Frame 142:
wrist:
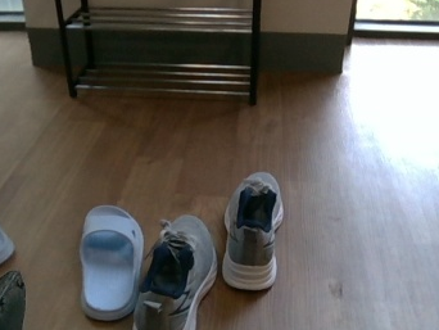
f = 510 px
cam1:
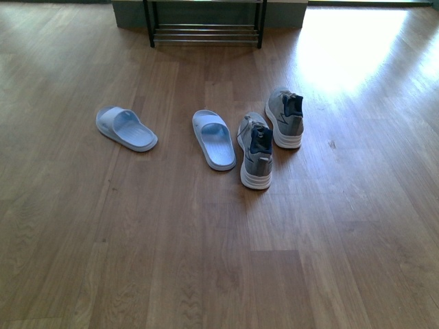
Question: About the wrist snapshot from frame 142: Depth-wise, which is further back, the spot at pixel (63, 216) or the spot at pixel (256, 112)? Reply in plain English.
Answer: The spot at pixel (256, 112) is further.

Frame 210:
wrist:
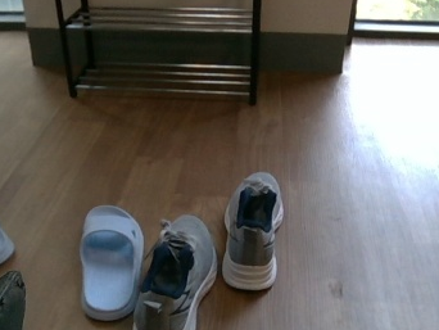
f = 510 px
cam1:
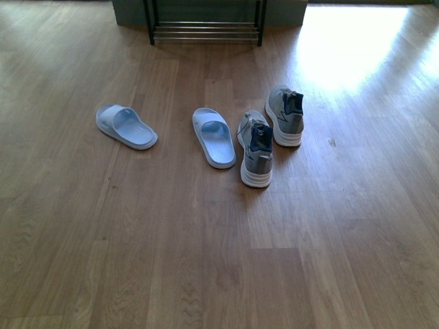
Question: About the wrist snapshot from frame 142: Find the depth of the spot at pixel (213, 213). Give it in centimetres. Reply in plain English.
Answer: Somewhere near 99.8 centimeters.

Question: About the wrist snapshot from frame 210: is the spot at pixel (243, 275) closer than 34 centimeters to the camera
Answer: nope

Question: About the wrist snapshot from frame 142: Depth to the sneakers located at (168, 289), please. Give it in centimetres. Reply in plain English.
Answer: 68.4 centimeters.

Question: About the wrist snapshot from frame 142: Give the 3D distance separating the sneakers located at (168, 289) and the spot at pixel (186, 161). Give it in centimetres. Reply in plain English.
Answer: Just about 51.3 centimeters.

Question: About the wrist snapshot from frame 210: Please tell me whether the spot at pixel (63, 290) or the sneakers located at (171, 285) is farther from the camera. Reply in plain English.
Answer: The spot at pixel (63, 290) is the more distant one.

